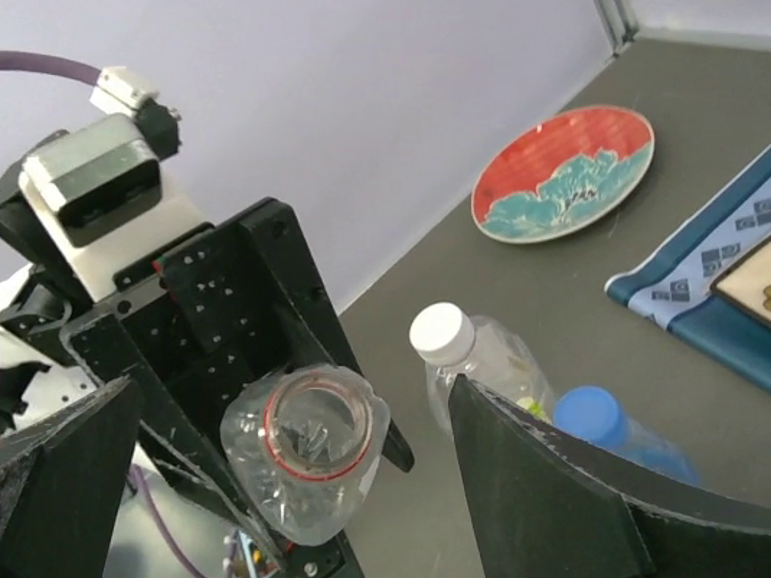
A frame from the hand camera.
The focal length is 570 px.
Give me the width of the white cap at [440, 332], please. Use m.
0.043 m
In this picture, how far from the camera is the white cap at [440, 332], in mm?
370 mm
